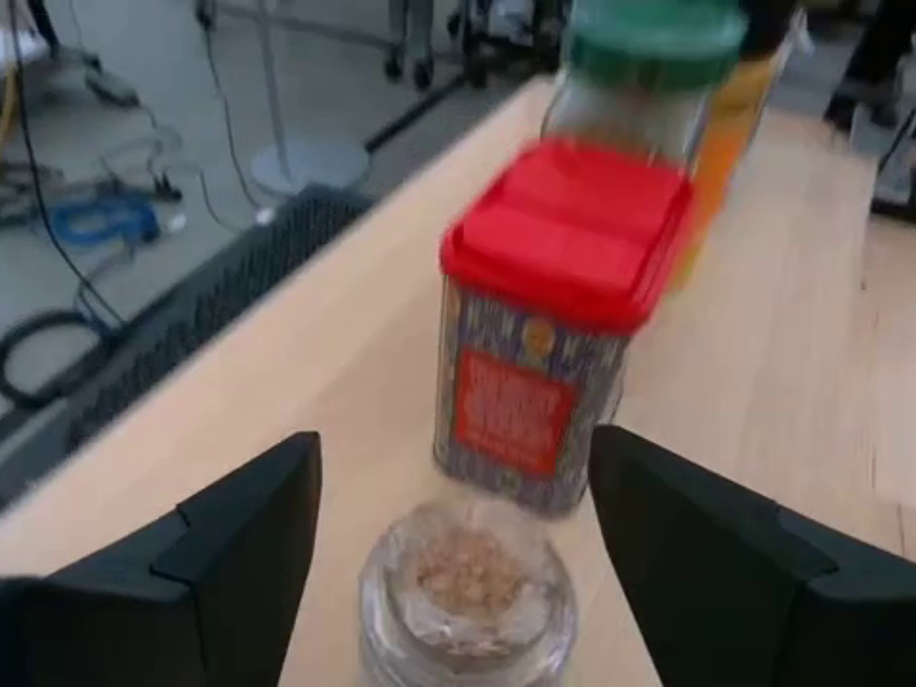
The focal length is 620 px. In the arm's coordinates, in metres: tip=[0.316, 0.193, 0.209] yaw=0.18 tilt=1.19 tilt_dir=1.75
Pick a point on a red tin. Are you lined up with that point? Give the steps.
Red tin: at (554, 325)
Spot straight below the gripper: (455, 555)
Error right in the picture ~ 0.023 m
Error up in the picture ~ 0.037 m
Picture right, in the arm's axes = (cos(yaw), sin(yaw)) = (cos(0.18), sin(0.18)) = (0.984, 0.179)
Picture up, in the arm's axes = (-sin(yaw), cos(yaw)) = (-0.179, 0.984)
Move = error right * picture right + error up * picture up = 0.023 * (0.984, 0.179) + 0.037 * (-0.179, 0.984) = (0.016, 0.041) m
Goal = tip + move = (0.316, 0.193) + (0.016, 0.041) = (0.332, 0.234) m
Length of the move = sqrt(0.016**2 + 0.041**2) = 0.044 m
Lined up (within 0.02 m)? 0.044 >= 0.02, so no
